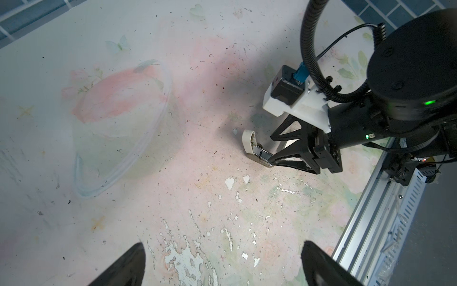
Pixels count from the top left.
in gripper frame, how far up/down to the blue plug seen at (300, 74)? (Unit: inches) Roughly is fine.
up 3
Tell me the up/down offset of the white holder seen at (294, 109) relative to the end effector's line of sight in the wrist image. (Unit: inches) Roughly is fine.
up 2
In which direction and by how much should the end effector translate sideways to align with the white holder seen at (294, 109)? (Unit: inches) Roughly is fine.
right 4
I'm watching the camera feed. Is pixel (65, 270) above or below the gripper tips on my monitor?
Below
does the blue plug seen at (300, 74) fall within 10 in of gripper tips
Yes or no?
Yes
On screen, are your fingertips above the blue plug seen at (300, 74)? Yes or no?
No
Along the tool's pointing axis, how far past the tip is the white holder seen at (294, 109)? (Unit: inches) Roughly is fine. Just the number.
5
